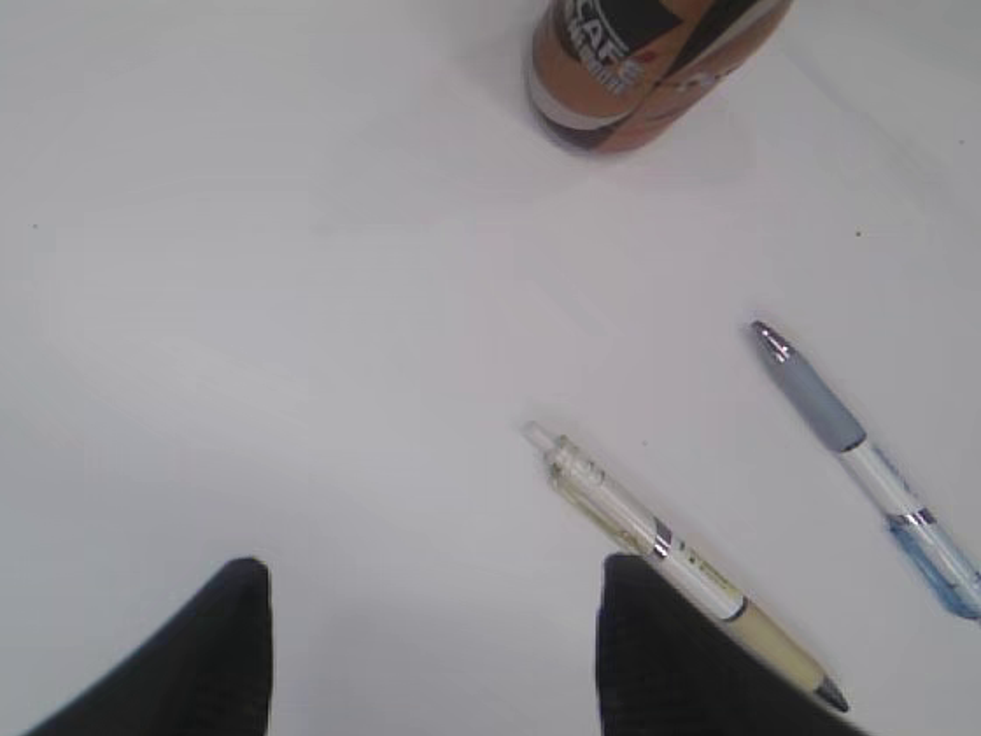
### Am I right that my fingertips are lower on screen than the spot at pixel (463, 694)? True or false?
False

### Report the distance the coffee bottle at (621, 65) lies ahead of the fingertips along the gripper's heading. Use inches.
6.6

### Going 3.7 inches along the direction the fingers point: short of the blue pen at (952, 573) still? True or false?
True

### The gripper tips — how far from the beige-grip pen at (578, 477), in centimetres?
18.0

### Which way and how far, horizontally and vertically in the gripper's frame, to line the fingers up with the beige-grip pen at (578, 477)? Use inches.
right: 2.0 / down: 2.4

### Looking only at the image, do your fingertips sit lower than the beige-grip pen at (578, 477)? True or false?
True

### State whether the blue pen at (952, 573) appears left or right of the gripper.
right

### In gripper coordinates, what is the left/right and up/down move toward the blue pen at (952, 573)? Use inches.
right: 7.4 / down: 4.0

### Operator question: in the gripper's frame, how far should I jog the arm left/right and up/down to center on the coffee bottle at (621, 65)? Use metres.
right: 0.054 / up: 0.070

